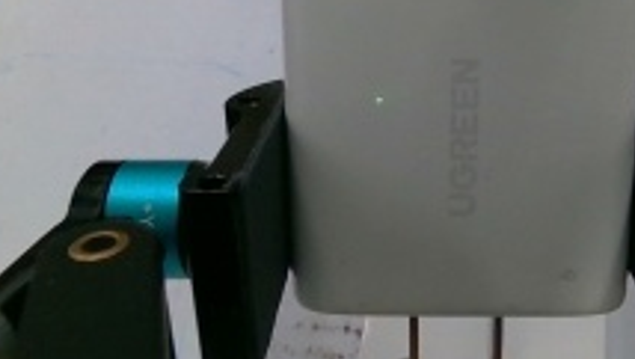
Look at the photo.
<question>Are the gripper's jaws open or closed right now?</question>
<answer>Partly open, around an object</answer>
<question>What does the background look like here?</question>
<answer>It is a plain, pale whitish surface with a few faint marks.</answer>
<question>Which has the lower depth value, the point at (443, 327) or the point at (102, 111)?</question>
<answer>point at (443, 327)</answer>
<question>What's the z-distance of the point at (351, 351) from the camera? (Unit: centimetres) Leave out the unit.</question>
<answer>27</answer>
<question>How distant is the point at (482, 232) from the point at (479, 93)? (Unit: centimetres) Leave out the unit.</question>
<answer>2</answer>
<question>How far is the white wall charger seen at (464, 126) from where the picture was taken? (Unit: centimetres) Leave out the unit.</question>
<answer>8</answer>
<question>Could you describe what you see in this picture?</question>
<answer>A grey block with rounded corners and faint lettering on it fills much of the right side, with a tiny green light on its face and two thin prongs below. To its left is a black bracket joined to a bright blue cylindrical part and a black arm with a brass-coloured ring. Behind them is a pale, plain background.</answer>
